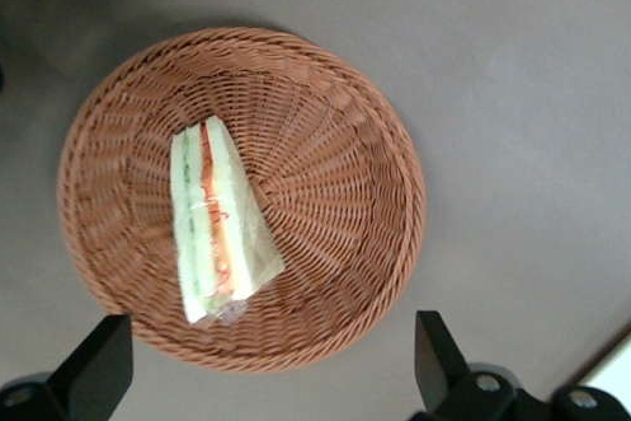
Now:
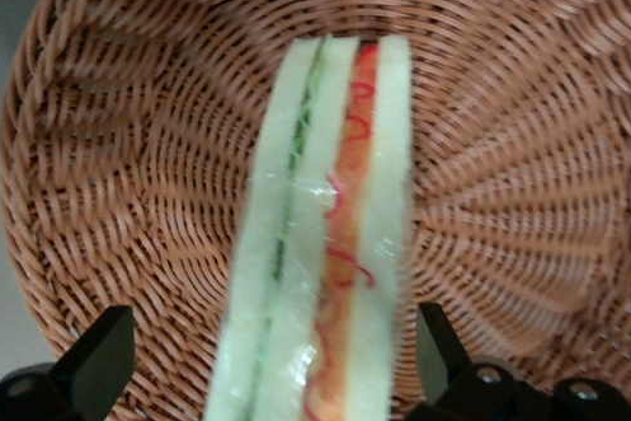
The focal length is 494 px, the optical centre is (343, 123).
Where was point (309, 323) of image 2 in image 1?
[209, 240]
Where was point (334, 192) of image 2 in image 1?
[204, 190]
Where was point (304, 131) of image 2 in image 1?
[187, 172]
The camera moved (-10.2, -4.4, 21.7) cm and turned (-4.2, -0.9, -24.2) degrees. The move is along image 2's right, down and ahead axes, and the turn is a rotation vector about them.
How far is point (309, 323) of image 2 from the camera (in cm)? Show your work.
In image 1: (209, 240)
Lens distortion: small
Without the rotation = (209, 240) rotated by (4.2, 0.9, 24.2) degrees = (190, 141)
Disparity in y = 141 − 323 = -182 px
Pixels from centre = 141 − 123 = 18 px
Depth = (focal length × move down − pixels from centre × move ahead) ÷ disparity = (494 × (-4.4) − 18 × 21.7) ÷ (-182) = (-2173.6 − 390.6) ÷ (-182) = -2564.2 ÷ (-182) = 14.1 cm
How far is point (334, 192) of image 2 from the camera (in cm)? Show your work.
In image 1: (204, 190)
Lens distortion: small
Without the rotation = (204, 190) rotated by (4.2, 0.9, 24.2) degrees = (205, 94)
Disparity in x = 205 − 334 = -129 px
Pixels from centre = 205 − 343 = -138 px
Depth = (focal length × move right − pixels from centre × move ahead) ÷ disparity = (494 × (-10.2) − (-138) × 21.7) ÷ (-129) = (-5038.8 − (-2994.6)) ÷ (-129) = -2044.2 ÷ (-129) = 15.8 cm
